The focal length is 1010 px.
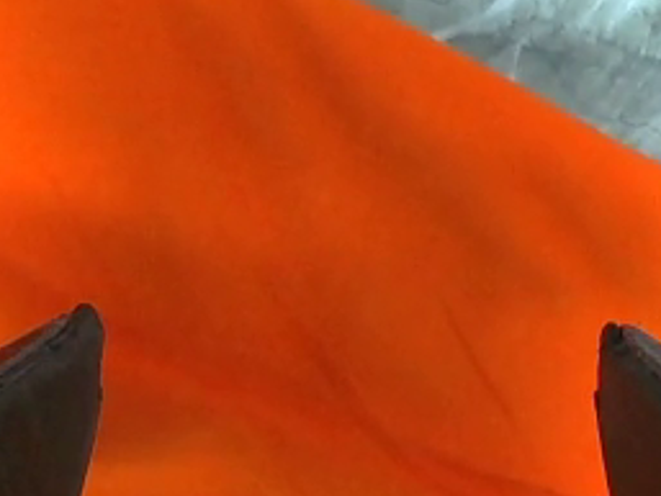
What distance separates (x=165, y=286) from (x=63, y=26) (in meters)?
0.050

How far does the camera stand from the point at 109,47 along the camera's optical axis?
175 mm

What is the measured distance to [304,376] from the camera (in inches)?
7.98

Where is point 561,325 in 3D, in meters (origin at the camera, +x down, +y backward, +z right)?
(0.016, -0.213, 0.050)

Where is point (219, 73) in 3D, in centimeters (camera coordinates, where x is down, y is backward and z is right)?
(-3.1, -18.1, -2.0)

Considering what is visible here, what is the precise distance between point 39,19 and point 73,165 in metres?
0.026

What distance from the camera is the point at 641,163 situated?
0.683 feet

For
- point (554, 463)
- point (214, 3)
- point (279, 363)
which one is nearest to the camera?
point (214, 3)

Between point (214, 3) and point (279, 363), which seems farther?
point (279, 363)

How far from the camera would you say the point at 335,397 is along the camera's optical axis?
20.6 cm

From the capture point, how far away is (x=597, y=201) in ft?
0.678

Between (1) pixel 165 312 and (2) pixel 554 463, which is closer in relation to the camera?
(1) pixel 165 312

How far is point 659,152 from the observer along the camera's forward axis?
0.213m

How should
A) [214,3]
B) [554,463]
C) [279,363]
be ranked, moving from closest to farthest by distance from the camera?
[214,3] → [279,363] → [554,463]

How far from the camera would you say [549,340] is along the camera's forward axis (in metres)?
0.214

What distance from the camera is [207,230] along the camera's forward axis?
0.189m

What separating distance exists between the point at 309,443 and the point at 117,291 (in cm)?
5.0

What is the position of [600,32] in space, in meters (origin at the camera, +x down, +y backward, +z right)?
(-0.044, -0.202, 0.055)

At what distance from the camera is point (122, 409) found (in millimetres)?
191

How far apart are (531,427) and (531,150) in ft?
0.203

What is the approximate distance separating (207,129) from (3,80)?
35mm

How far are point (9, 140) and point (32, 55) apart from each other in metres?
0.015
